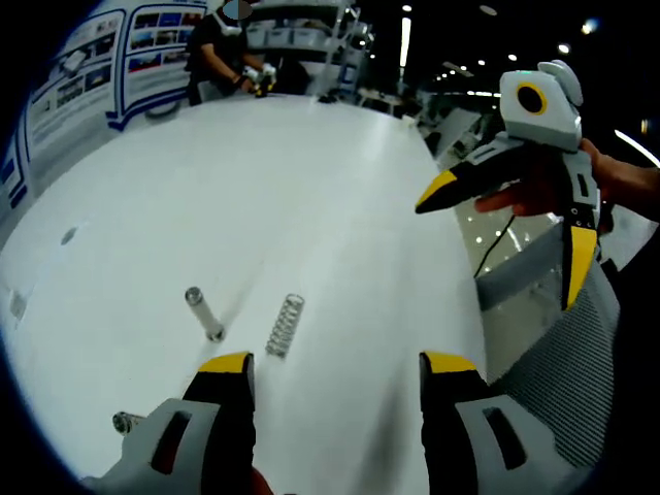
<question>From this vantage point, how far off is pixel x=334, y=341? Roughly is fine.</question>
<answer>Approx. 0.16 metres.</answer>
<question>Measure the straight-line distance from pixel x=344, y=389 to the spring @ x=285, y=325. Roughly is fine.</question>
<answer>Approx. 0.07 metres.</answer>
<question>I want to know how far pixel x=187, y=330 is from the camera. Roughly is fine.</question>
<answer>Approx. 0.14 metres.</answer>
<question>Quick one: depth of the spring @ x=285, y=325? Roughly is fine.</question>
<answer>Approx. 0.16 metres.</answer>
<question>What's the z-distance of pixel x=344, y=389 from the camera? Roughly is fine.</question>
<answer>Approx. 0.14 metres.</answer>
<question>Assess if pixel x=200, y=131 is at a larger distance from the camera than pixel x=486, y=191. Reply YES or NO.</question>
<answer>YES.</answer>
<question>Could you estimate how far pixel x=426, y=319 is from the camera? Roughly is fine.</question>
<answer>Approx. 0.19 metres.</answer>
